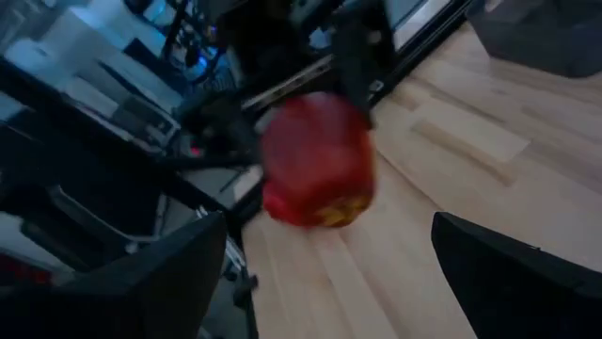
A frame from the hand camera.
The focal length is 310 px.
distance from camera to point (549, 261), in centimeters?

Around 7.0 cm.

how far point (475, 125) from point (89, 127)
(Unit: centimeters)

Around 61.3 cm.

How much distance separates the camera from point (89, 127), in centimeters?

Around 50.8 cm.

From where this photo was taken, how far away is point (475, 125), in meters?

Around 0.446 m.

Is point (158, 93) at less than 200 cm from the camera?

Nope.

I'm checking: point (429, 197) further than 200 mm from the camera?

Yep.

